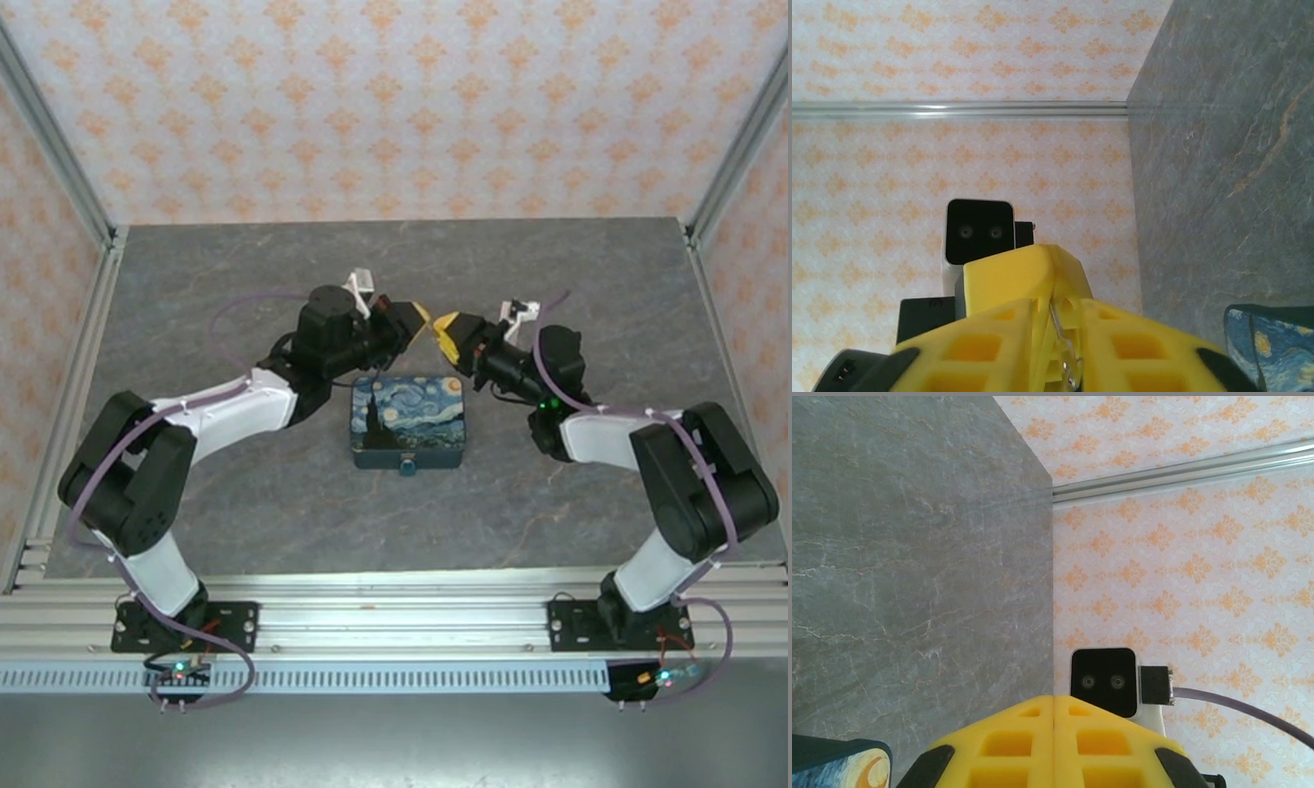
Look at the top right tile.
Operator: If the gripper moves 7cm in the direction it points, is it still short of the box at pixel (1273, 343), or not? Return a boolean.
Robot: False
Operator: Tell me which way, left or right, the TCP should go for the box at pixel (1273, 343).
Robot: Right.
